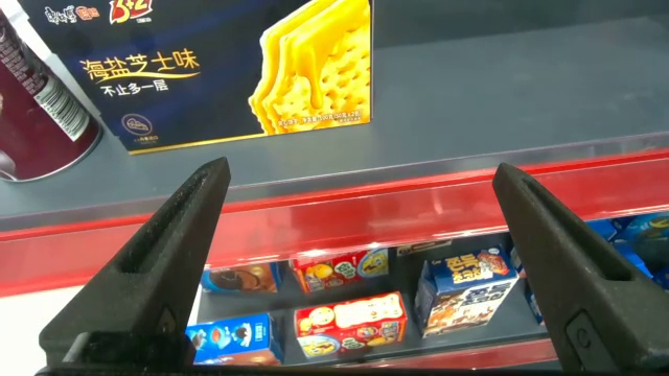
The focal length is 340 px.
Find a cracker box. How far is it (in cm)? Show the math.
Pixel: (342, 327)
Edges: (297, 334), (405, 315)
Size in pixels = √((405 - 297)² + (334 - 315)²) = 110 px
True size ≈ 14.3 cm
Depth = focal length · true size / size in pixels = 340 · 14.3 / 110 = 44.2 cm
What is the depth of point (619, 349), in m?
0.070
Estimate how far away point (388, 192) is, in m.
0.204
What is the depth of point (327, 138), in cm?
21.5
